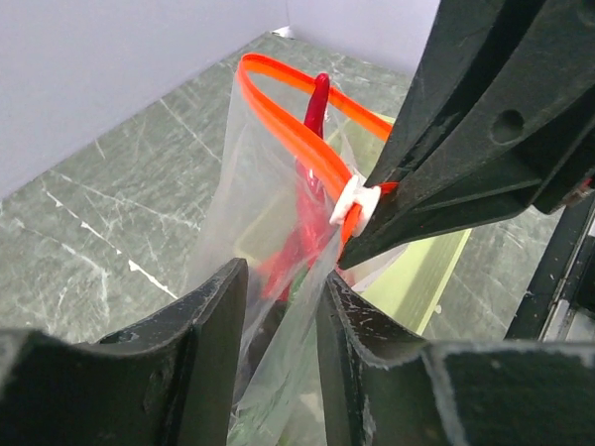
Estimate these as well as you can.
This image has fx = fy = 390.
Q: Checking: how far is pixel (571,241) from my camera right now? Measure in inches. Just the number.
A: 19.4
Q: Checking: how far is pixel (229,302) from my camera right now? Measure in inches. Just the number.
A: 4.7
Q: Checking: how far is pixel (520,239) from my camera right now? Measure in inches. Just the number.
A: 19.6
